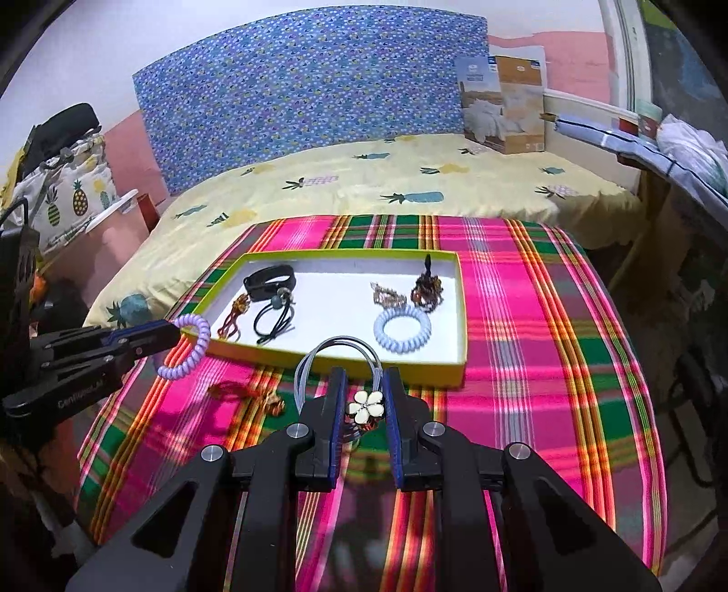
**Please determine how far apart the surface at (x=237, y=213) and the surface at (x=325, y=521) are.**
Straight line: 86.1 cm.

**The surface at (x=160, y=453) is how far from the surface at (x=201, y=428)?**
About 5.5 cm apart.

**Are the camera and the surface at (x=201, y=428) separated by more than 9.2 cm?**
Yes.

